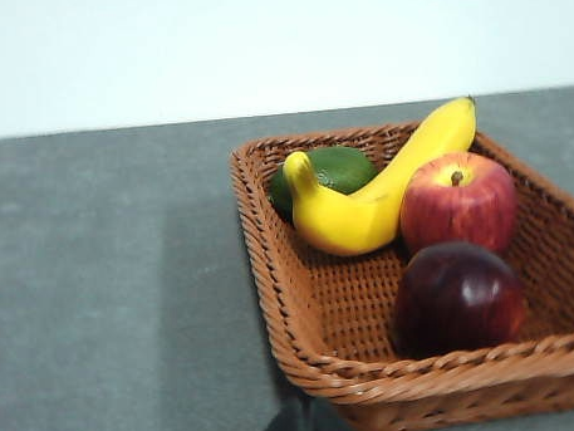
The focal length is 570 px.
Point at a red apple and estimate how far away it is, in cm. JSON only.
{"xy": [460, 201], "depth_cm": 32.4}
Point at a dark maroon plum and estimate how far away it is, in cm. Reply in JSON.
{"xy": [457, 298], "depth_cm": 26.2}
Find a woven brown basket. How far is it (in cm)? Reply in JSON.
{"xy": [310, 354], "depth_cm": 22.3}
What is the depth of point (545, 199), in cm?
35.1
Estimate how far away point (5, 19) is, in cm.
59.5
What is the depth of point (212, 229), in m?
0.452
